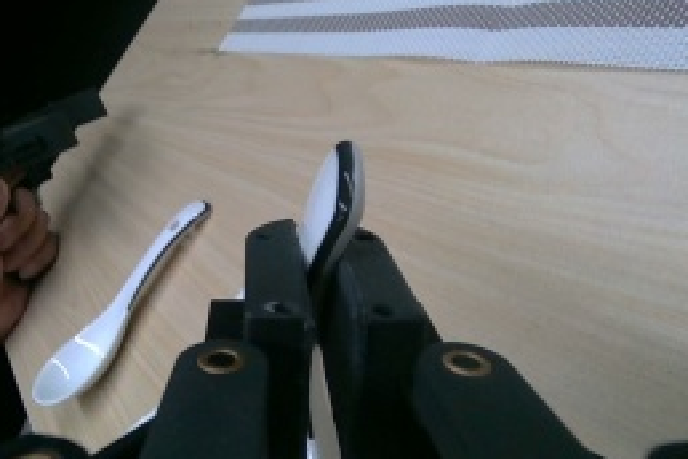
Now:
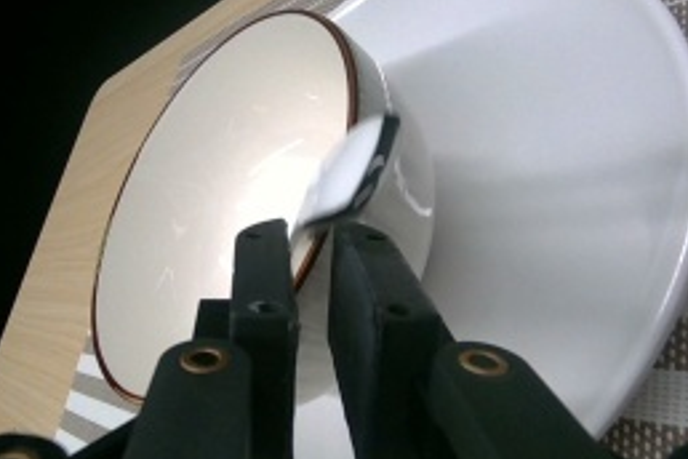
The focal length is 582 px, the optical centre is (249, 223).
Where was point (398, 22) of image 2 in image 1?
out of view
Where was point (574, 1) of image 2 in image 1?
out of view
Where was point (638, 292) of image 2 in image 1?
out of view
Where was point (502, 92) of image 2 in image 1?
out of view
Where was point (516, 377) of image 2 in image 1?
on the gripper
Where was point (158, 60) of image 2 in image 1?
out of view
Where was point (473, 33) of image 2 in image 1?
out of view
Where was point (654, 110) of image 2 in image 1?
out of view
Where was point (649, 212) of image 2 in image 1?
out of view
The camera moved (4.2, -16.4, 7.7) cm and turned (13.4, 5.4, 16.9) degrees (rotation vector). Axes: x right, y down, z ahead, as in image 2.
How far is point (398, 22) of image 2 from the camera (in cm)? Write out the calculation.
Match in image 1: out of view, so can't triangulate
Depth ≈ 21.3 cm
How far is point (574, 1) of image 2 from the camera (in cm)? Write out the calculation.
Match in image 1: out of view, so can't triangulate
Depth ≈ 16.0 cm
